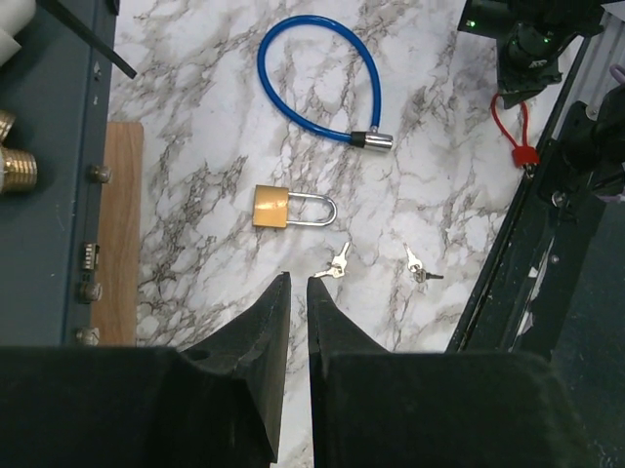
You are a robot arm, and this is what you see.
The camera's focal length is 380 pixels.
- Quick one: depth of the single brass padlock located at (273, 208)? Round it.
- Approximately 20 inches
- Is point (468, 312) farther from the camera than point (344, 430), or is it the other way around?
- Point (468, 312)
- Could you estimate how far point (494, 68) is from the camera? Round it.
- Approximately 25 inches
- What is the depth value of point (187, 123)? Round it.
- Approximately 21 inches
